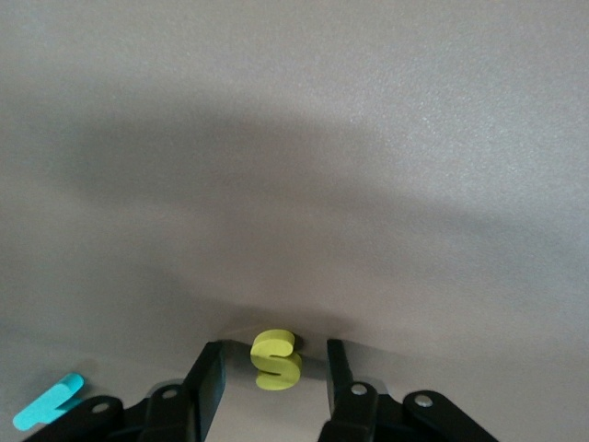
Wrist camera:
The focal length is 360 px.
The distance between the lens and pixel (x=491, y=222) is 0.138m.
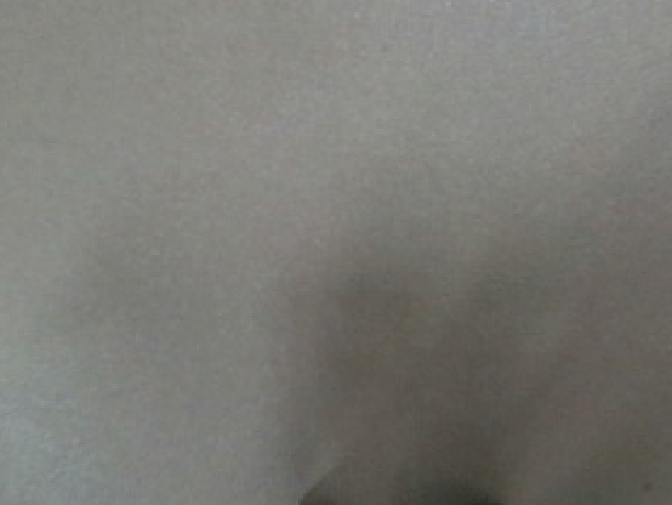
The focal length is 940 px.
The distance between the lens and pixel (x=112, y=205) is 0.157m.
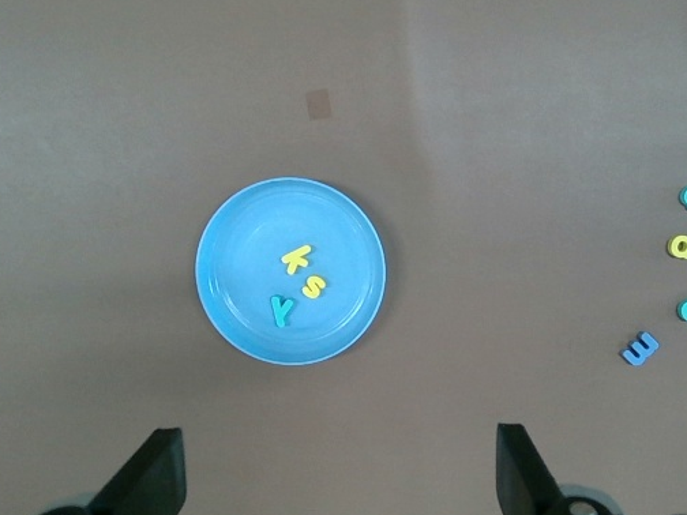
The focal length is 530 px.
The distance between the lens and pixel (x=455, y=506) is 0.609m.
